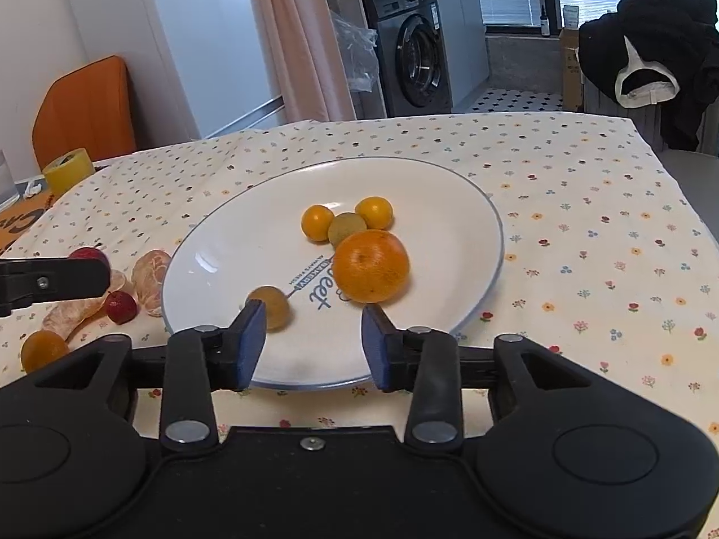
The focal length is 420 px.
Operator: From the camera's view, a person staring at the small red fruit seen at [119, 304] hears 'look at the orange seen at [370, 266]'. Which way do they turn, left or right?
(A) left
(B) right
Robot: B
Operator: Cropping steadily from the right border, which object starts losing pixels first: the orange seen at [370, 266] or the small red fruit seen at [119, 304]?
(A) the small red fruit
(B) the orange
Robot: B
